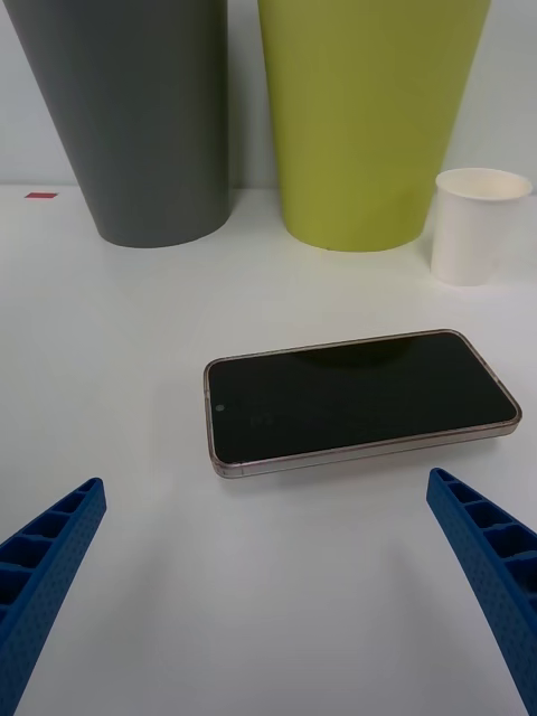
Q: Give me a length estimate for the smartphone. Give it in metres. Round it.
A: 0.16
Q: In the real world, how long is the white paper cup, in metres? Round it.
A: 0.10
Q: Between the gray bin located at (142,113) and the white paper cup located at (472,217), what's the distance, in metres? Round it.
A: 0.29
